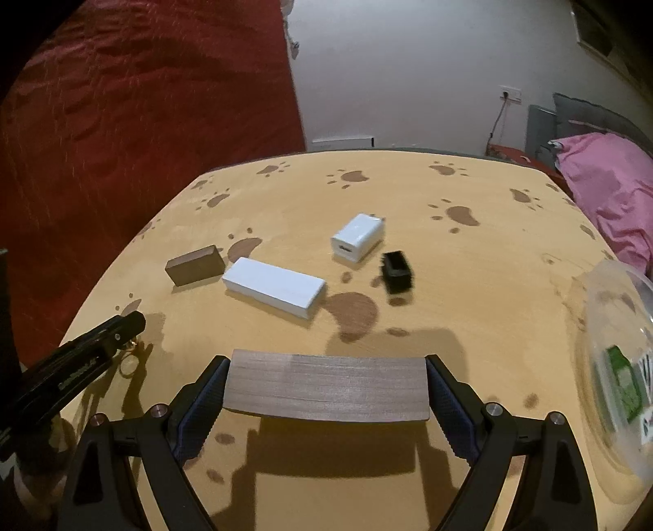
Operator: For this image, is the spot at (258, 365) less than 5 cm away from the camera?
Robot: no
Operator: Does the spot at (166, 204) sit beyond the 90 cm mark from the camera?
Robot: no
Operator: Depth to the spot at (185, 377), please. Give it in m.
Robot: 0.161 m, roughly.
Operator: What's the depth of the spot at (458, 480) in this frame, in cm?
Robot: Around 9.4 cm.
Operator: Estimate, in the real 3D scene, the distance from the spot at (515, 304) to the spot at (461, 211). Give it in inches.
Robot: Best guess: 5.3 in.
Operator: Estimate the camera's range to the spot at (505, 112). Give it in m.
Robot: The spot at (505, 112) sits about 1.007 m away.
